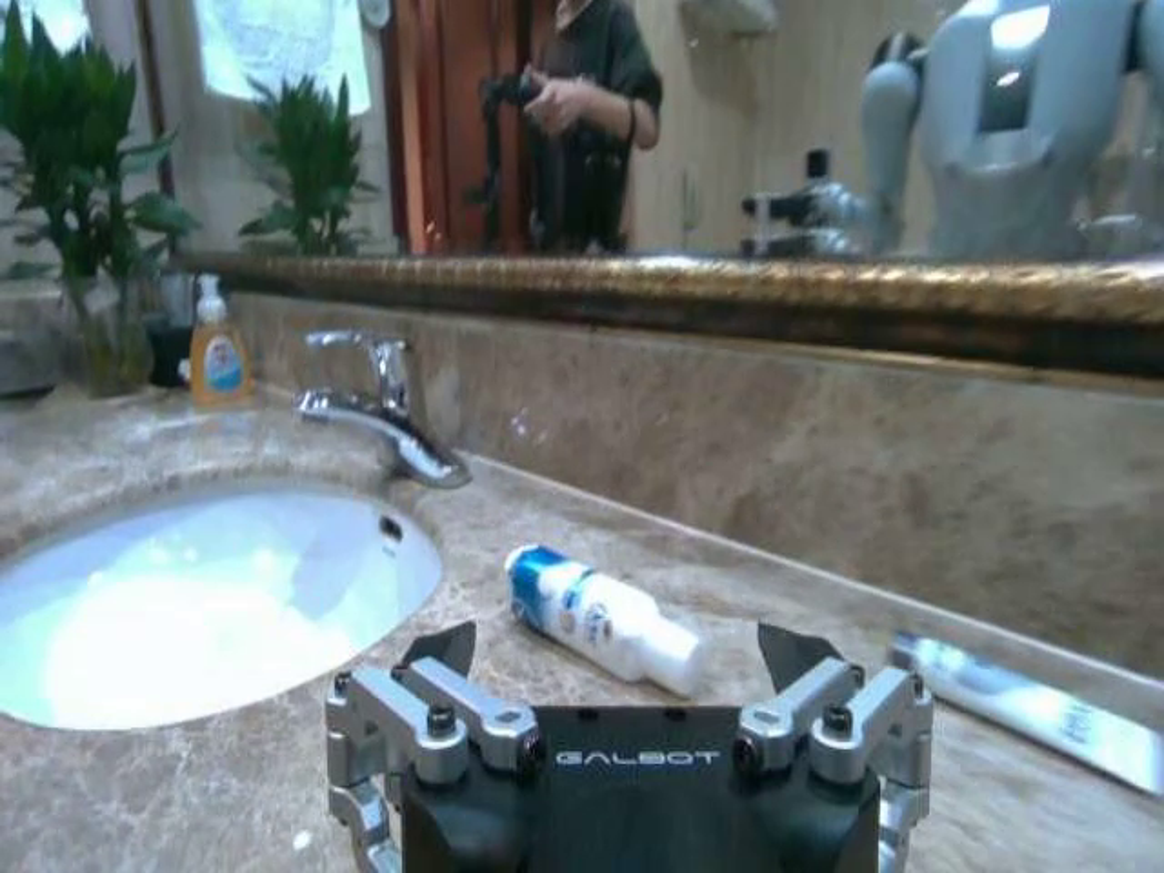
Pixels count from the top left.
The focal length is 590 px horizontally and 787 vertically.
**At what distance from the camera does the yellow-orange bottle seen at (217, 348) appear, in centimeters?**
Approx. 100.1 centimeters

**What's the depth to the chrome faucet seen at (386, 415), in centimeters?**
Approx. 62.7 centimeters

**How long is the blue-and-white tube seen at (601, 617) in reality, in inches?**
Approx. 5.6 inches

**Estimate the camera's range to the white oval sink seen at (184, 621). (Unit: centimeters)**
Approx. 48.1 centimeters

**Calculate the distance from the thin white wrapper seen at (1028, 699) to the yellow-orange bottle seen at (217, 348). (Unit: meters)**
Approx. 1.124 meters

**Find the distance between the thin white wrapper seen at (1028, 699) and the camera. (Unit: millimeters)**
Approx. 302 millimeters

